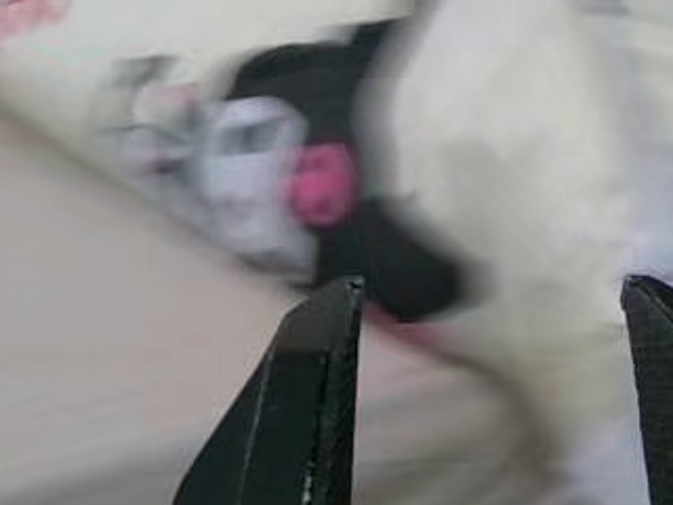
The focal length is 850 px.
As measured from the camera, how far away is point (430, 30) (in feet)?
1.38

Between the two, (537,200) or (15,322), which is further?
(15,322)

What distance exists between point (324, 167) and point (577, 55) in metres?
0.13

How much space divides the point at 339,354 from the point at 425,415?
0.35 metres

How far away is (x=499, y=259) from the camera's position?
0.37m

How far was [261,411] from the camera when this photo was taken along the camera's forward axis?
3.24 inches

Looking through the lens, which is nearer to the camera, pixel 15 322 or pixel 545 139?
pixel 545 139

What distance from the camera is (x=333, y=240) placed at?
0.42 meters

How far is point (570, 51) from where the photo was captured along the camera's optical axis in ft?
1.28

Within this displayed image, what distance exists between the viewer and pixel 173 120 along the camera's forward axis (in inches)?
18.16

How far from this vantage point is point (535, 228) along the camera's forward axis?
0.36 meters

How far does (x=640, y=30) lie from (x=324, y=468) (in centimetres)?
50.3

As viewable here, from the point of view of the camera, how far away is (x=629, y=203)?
35.2 cm

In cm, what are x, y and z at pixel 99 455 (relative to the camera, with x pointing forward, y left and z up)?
(42.2, 11.2, -9.6)

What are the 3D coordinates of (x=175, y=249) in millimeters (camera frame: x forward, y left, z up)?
(485, 89, 2)

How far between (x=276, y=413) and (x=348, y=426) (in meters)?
0.01

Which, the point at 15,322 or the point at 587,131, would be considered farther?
the point at 15,322

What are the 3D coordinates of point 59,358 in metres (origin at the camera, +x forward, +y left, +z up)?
(0.451, 0.140, -0.053)

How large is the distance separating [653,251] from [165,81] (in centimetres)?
27.0

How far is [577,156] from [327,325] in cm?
28.8

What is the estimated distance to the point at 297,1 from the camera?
1.539 ft
